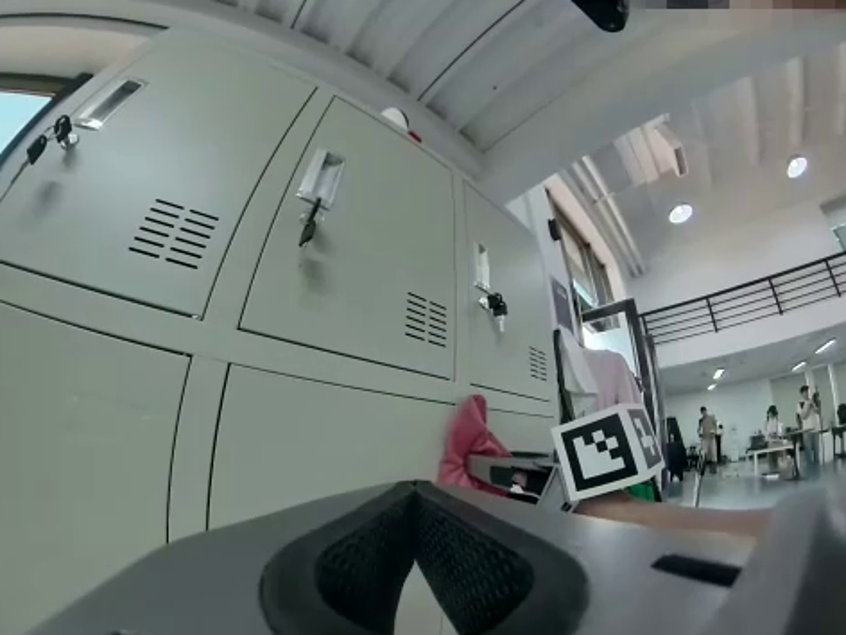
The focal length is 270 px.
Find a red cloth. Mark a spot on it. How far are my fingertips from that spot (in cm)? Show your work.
Where the fingertips would meet: at (424, 478), depth ≈ 11.0 cm
Red cloth: at (468, 434), depth ≈ 31.5 cm
Ahead = object depth - fingertip depth = 31.5 - 11.0 = 20.5 cm
Right of the fingertips ≈ 6.8 cm
Down from the fingertips ≈ 4.4 cm
Straight-line distance = √(ahead² + right² + down²) = √(20.5² + 6.8² + 4.4²) = 22.0 cm
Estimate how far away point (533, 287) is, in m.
0.570
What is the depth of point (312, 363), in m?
0.248
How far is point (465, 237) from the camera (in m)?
0.445
